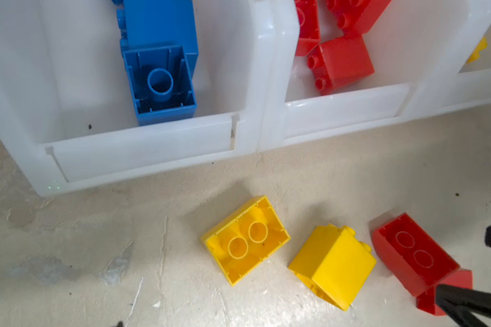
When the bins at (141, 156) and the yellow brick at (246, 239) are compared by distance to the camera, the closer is the bins.
